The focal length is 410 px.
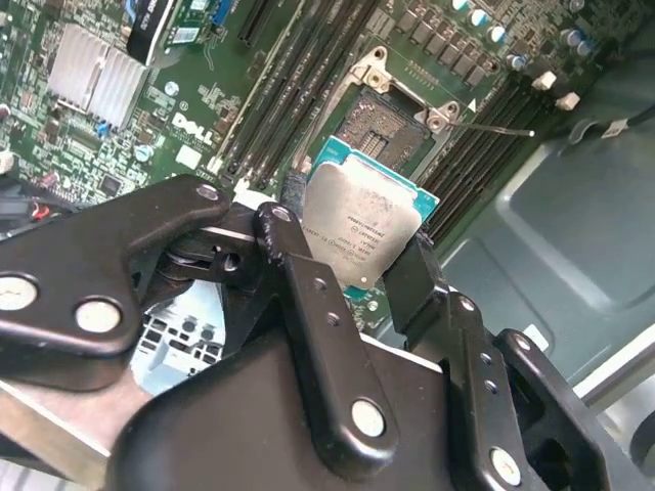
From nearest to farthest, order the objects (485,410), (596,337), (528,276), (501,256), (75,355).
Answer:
(75,355), (485,410), (596,337), (528,276), (501,256)

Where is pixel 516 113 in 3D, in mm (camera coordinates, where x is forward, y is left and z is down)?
(253, -120, -82)

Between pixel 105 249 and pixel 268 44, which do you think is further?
pixel 268 44

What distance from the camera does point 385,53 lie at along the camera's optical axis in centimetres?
23.6

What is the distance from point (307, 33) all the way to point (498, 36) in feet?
0.36

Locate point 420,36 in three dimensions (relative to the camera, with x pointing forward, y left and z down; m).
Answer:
(0.228, -0.053, -0.118)

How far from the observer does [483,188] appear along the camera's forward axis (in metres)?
0.28

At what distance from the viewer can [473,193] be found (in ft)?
0.91

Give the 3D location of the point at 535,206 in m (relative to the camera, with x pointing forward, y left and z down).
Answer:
(0.249, -0.130, -0.023)

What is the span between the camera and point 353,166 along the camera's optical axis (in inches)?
5.30

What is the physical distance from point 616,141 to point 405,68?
4.84 inches

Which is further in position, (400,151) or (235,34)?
(400,151)

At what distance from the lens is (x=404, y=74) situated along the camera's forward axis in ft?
0.80

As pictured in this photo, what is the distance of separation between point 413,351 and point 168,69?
217 mm

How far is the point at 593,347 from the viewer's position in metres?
0.17

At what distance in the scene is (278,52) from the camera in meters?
0.23

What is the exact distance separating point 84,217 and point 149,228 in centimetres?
1.2

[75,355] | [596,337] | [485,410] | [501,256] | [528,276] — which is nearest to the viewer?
[75,355]

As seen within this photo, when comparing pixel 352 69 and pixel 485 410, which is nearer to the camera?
pixel 485 410

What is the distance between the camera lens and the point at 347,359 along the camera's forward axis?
0.07 meters

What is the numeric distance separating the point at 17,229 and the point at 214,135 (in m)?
0.14

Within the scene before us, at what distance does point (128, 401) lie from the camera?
60 millimetres

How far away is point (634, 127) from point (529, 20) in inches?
3.28
